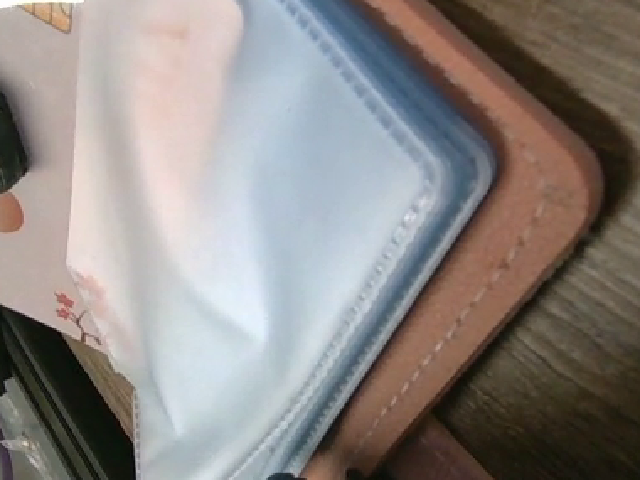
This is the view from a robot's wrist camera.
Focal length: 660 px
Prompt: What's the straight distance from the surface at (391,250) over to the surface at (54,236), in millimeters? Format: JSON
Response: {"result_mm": 74}

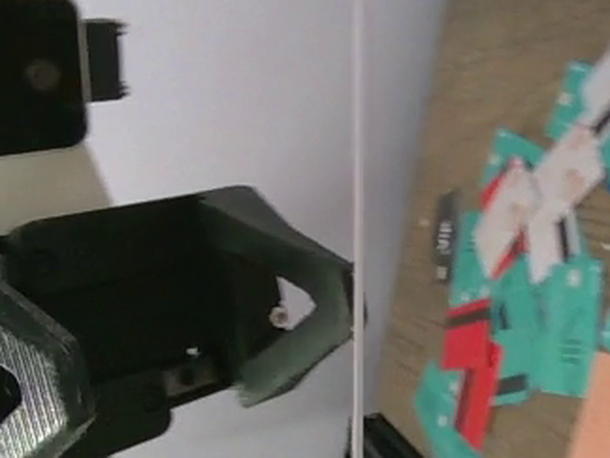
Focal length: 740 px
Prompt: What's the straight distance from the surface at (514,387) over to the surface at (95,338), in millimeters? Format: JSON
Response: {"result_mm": 380}

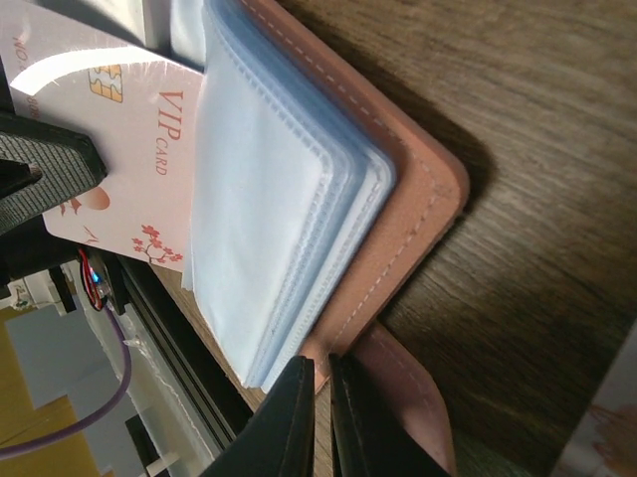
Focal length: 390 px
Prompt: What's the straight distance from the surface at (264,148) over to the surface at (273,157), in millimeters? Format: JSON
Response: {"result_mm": 3}

